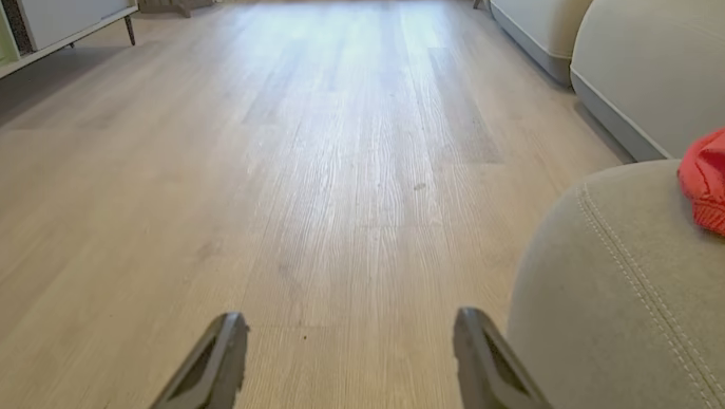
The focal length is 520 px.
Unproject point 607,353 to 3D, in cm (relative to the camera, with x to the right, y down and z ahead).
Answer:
(16.0, 9.8, 34.0)

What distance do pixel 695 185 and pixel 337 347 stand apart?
537 millimetres

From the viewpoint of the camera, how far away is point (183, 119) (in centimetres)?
166.1

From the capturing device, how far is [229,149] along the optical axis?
1.450 metres

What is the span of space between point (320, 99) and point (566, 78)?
31.79 inches

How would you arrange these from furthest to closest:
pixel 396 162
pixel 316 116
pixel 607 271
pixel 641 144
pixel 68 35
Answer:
pixel 68 35, pixel 316 116, pixel 396 162, pixel 641 144, pixel 607 271

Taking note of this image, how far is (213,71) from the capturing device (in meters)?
2.140

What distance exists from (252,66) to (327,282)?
59.17 inches

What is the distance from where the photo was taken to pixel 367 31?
2.675 metres

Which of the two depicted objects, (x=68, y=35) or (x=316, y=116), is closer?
(x=316, y=116)

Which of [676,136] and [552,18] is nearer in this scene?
[676,136]

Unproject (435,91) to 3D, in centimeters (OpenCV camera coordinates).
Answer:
(24.7, -38.1, 182.1)

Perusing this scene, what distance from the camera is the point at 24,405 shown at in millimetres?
690

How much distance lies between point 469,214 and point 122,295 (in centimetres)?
69.3

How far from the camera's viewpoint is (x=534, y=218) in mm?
1083

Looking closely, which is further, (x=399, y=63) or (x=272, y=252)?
(x=399, y=63)

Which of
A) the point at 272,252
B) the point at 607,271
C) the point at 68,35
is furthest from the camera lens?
the point at 68,35

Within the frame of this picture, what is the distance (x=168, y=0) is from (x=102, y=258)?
287.2 centimetres

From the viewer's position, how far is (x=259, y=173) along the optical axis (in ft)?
4.297

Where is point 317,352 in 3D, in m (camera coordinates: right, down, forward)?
(-0.068, 0.222, 0.765)

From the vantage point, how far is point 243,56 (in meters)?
2.342

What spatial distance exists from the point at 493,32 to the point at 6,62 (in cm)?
200.9

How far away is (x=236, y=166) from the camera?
1.348 m
